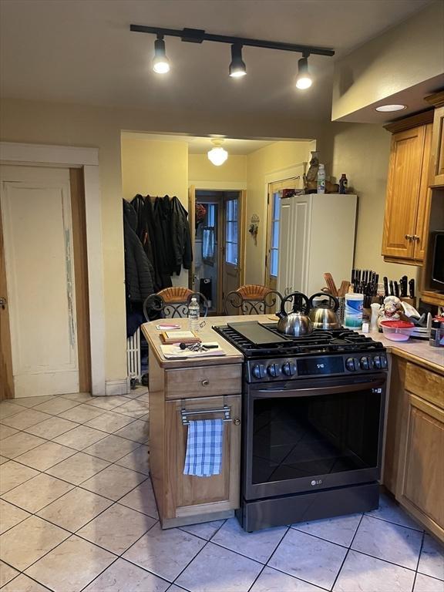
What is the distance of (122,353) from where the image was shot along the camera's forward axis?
12.8 feet

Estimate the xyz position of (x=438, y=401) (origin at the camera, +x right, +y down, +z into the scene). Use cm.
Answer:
(98, 48, 198)

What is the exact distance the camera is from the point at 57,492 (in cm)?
249

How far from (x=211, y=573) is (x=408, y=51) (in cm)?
259

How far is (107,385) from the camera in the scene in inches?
154

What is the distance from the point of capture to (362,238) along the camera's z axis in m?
3.51

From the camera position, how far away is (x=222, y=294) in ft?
23.9

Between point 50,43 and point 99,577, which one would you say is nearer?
point 99,577

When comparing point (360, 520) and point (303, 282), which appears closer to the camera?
point (360, 520)

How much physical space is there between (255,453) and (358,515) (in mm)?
721

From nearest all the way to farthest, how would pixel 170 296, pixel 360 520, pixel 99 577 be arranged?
1. pixel 99 577
2. pixel 360 520
3. pixel 170 296

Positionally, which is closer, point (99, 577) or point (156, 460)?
point (99, 577)

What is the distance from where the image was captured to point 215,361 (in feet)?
6.65

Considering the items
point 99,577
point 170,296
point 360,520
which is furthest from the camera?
point 170,296

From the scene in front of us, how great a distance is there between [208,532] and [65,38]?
265 centimetres

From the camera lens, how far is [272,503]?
2.15 meters

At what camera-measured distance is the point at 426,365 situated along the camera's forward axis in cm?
205

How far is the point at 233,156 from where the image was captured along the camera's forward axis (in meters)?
6.17

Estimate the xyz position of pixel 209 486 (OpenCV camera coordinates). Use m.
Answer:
(-0.06, 0.92, 2.12)

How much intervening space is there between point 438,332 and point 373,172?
5.07 feet

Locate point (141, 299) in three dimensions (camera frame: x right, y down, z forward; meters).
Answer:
(-0.74, 0.03, 4.02)

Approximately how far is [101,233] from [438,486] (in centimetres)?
298

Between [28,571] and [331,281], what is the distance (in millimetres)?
2317
